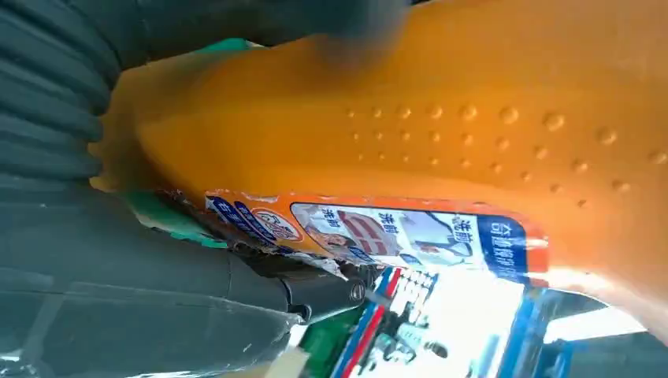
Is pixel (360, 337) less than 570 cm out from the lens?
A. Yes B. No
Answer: A. Yes
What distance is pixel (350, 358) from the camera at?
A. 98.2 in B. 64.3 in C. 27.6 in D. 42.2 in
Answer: A. 98.2 in
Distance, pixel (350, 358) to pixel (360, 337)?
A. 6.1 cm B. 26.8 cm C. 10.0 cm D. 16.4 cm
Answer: D. 16.4 cm
